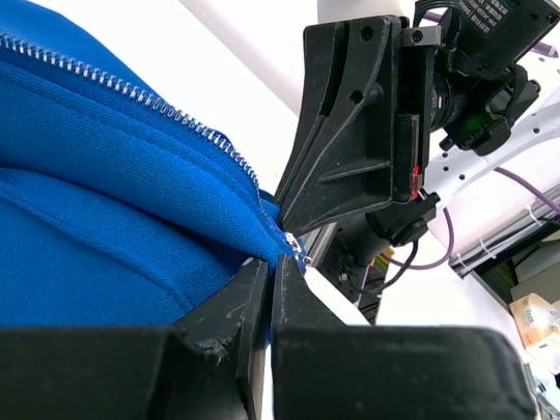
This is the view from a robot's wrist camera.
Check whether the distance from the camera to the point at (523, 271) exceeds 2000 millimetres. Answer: yes
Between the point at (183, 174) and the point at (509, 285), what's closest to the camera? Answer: the point at (183, 174)
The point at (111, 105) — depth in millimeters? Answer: 123 millimetres
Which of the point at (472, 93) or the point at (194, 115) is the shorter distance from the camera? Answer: the point at (472, 93)
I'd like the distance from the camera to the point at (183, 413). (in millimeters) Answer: 46 millimetres
